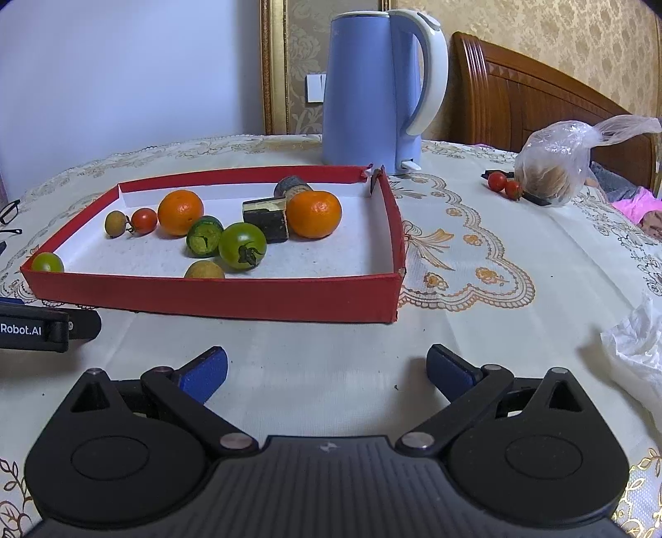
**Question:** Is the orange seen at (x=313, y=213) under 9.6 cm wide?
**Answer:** Yes

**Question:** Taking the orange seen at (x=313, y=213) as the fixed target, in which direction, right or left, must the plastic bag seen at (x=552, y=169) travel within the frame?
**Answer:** left

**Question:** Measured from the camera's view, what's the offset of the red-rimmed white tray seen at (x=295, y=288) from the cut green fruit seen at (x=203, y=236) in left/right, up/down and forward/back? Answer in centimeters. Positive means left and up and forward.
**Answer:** [-7.9, -3.7, -6.6]

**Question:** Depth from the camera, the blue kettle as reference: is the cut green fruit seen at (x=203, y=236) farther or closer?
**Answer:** closer

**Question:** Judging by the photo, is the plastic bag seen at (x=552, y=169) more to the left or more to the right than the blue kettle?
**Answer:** right

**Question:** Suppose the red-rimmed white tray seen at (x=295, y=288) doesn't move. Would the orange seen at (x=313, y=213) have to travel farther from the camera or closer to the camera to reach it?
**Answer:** closer

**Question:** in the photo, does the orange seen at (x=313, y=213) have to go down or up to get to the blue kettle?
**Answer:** up

